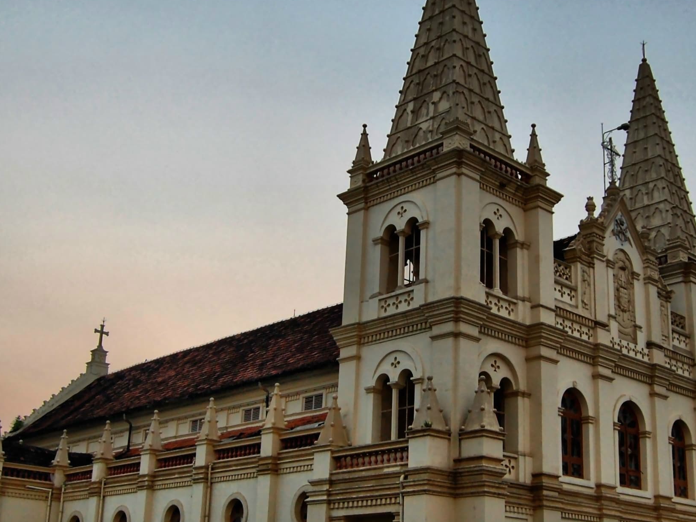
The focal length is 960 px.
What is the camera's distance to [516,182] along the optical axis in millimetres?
30249

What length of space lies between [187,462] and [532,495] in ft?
44.8

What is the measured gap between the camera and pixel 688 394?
35081 mm

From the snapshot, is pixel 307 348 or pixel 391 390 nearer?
pixel 391 390

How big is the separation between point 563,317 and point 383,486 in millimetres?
8700

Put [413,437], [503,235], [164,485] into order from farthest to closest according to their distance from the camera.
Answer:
[164,485], [503,235], [413,437]

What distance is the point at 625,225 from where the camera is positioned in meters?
34.6

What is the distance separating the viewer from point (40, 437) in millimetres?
50751

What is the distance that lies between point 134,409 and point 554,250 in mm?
21045

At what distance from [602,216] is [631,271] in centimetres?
253

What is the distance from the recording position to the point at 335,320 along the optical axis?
38319 millimetres

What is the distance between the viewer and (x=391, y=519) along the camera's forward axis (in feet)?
85.0

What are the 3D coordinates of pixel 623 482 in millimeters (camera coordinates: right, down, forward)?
(9179, 7358, 31199)

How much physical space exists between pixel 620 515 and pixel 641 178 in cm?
1623

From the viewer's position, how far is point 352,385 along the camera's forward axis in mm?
29223

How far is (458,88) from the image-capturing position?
1198 inches

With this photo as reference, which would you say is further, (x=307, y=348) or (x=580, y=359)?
(x=307, y=348)

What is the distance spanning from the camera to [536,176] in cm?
3068

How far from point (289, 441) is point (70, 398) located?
89.2 ft

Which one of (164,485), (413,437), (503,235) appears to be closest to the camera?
(413,437)

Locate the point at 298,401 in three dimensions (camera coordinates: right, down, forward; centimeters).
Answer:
(-180, 511, 3488)

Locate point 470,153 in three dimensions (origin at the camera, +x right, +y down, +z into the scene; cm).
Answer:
(366, -320, 2854)

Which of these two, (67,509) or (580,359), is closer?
(580,359)
